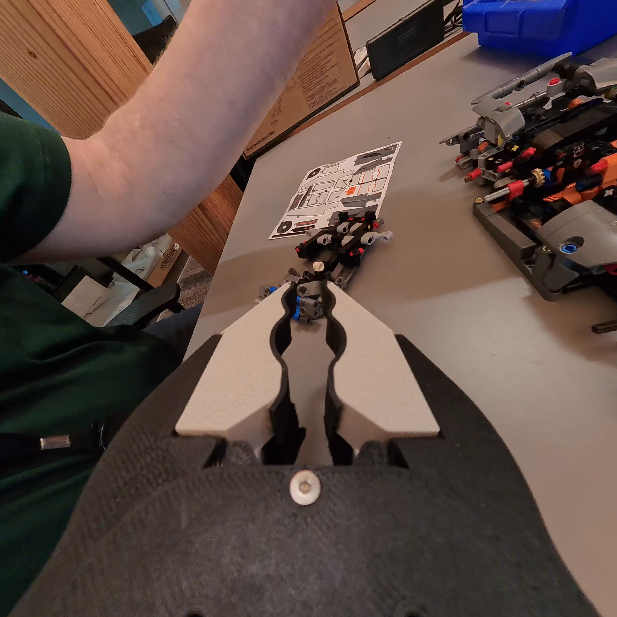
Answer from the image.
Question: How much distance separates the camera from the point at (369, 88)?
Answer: 0.507 m.

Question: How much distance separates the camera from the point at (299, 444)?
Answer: 0.174 m.

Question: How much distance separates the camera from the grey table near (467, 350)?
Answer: 0.160 m.

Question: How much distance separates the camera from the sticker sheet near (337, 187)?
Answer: 0.352 m.

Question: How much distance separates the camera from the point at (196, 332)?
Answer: 0.305 m.

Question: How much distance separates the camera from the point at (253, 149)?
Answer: 0.581 m.

